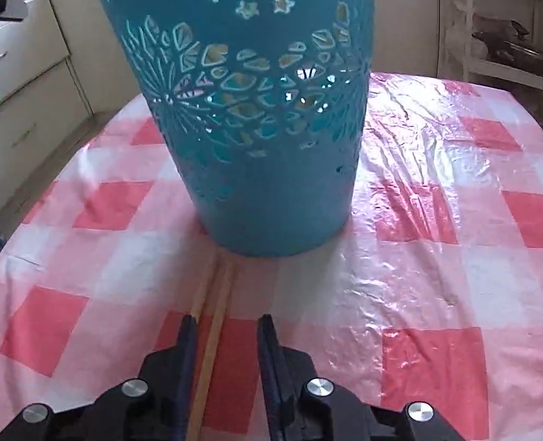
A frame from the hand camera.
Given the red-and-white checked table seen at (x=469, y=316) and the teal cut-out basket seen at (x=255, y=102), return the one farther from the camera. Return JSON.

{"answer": "red-and-white checked table"}

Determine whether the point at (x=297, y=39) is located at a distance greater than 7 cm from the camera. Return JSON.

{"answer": true}

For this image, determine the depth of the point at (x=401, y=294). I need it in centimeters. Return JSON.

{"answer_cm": 16.0}

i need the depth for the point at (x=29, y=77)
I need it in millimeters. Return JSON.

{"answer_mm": 930}

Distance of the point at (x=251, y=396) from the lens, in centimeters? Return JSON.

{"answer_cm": 12.8}

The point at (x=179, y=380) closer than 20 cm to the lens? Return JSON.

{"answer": true}

